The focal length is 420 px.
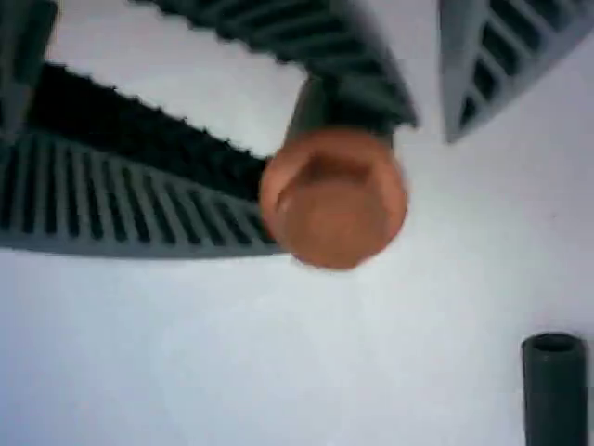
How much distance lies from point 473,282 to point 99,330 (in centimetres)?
21.8

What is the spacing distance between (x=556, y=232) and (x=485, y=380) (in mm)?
105

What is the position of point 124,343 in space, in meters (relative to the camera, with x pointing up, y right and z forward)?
(-0.066, -0.094, 0.230)

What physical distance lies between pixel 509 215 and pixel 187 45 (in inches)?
9.53

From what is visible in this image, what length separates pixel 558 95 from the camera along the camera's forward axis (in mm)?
279

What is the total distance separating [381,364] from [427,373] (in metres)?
0.026

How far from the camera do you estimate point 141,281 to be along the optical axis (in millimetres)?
241

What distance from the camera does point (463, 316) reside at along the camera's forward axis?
0.249 metres

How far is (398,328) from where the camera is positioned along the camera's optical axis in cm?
24.4

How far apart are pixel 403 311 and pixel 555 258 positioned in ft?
0.339

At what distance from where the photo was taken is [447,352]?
0.242 m

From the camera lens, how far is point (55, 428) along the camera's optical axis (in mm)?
222

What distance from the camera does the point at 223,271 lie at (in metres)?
0.246

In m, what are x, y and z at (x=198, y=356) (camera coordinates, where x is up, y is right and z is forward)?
(-0.073, -0.054, 0.231)

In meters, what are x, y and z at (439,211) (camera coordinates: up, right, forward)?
(0.008, 0.091, 0.268)

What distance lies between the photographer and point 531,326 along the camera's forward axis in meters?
0.252

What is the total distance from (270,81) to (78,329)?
0.195 meters

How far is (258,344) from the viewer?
235mm
